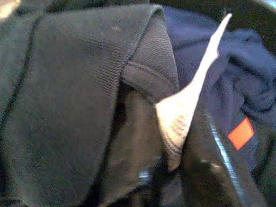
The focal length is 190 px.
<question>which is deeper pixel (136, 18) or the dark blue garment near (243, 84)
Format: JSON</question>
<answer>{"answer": "dark blue garment near (243, 84)"}</answer>
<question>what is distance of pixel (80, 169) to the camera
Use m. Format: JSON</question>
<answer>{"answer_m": 0.076}</answer>
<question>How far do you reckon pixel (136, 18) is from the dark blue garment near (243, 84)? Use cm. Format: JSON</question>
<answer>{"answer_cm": 10.3}</answer>
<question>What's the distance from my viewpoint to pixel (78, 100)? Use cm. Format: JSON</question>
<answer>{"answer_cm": 7.9}</answer>
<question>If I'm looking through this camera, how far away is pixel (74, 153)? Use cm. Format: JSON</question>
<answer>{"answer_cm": 7.8}</answer>
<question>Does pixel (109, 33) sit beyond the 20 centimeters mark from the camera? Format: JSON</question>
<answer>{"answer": false}</answer>
